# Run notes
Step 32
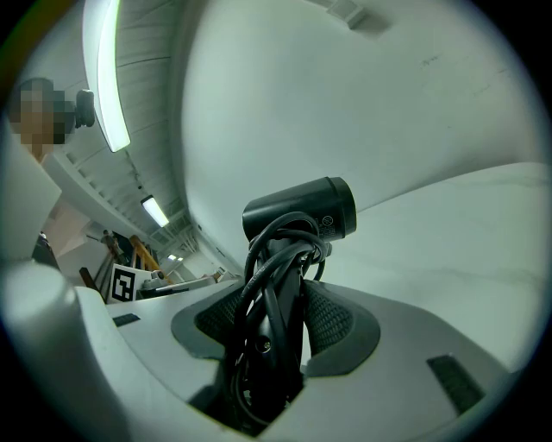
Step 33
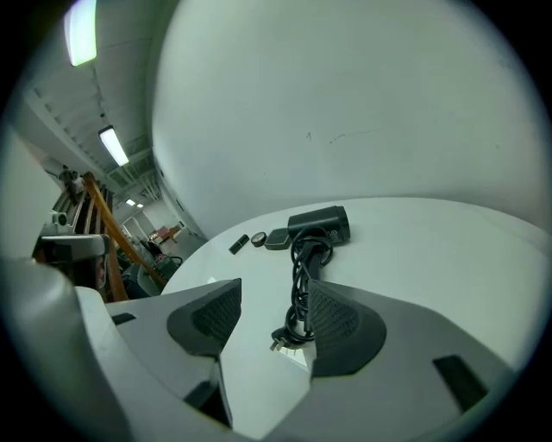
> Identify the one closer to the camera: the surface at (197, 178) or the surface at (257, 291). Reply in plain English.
In the depth comparison of the surface at (197, 178) and the surface at (257, 291), the closer one is the surface at (257, 291).
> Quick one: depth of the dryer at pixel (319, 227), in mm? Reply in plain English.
The depth of the dryer at pixel (319, 227) is 226 mm.
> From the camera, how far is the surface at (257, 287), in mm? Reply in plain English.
The surface at (257, 287) appears at a camera distance of 246 mm.
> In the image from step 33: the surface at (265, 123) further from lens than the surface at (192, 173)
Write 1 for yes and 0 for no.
0
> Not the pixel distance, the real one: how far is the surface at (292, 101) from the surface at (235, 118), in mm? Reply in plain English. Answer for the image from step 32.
Between the surface at (292, 101) and the surface at (235, 118), the distance is 358 mm.
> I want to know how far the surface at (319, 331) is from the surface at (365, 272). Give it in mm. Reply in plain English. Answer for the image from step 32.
The actual distance between the surface at (319, 331) and the surface at (365, 272) is close to 294 mm.
